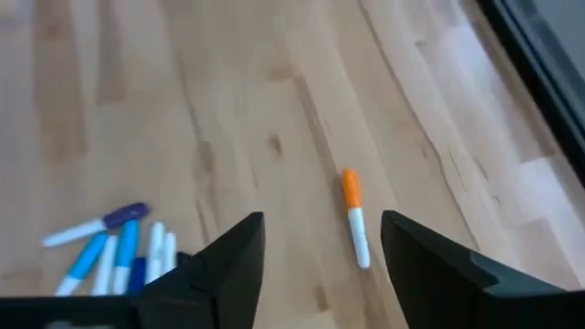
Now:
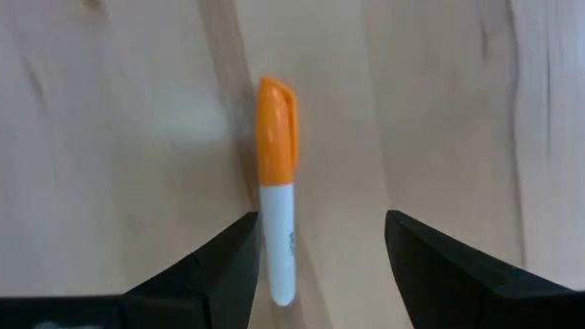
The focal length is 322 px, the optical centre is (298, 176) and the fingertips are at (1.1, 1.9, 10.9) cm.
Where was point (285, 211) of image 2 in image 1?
[359, 219]
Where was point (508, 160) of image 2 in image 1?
[450, 195]
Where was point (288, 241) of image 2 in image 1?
[363, 233]
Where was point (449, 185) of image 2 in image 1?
[430, 207]
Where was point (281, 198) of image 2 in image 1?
[356, 213]
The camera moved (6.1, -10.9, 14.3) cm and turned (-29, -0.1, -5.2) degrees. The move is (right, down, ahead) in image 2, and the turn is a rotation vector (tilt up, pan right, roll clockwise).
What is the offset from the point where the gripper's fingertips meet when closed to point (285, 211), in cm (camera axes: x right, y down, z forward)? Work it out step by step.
Match in image 1: (359, 219)
Lens distortion: small
Corrected for the turn = (359, 219) rotated by (29, 0.1, 5.2) degrees = (367, 56)
Disparity in y = 56 - 211 = -155 px
Pixels from centre = 56 - 176 = -120 px
Depth = (focal length * move down - pixels from centre * move ahead) / disparity = (322 * (-10.9) - (-120) * 14.3) / (-155) = (-3509.8 - (-1716)) / (-155) = -1793.8 / (-155) = 11.6 cm
Right of the camera = (x - centre x) * depth / focal length = (285 - 298) * 11.6 / 322 = -0.5 cm
Down from the camera = (y - centre y) * depth / focal length = (211 - 176) * 11.6 / 322 = 1.3 cm
Offset = (right, down, depth) - fingertips = (-0.5, 1.3, 11.6) - (1.1, 1.9, 10.9) = (-1.6, -0.6, 0.7) cm
Between the fingers? maybe
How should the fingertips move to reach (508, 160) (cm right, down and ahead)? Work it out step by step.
Match in image 1: (450, 195)
Lens distortion: small
Corrected for the turn = (450, 195) rotated by (29, 0.1, 5.2) degrees = (471, 38)
Disparity in y = 38 - 160 = -122 px
Pixels from centre = 38 - 176 = -138 px
Depth = (focal length * move down - pixels from centre * move ahead) / disparity = (322 * (-10.9) - (-138) * 14.3) / (-122) = (-3509.8 - (-1973.4)) / (-122) = -1536.4 / (-122) = 12.6 cm
Right of the camera = (x - centre x) * depth / focal length = (508 - 298) * 12.6 / 322 = 8.2 cm
Down from the camera = (y - centre y) * depth / focal length = (160 - 176) * 12.6 / 322 = -0.6 cm
Offset = (right, down, depth) - fingertips = (8.2, -0.6, 12.6) - (1.1, 1.9, 10.9) = (7.1, -2.5, 1.7) cm
Between the fingers? no
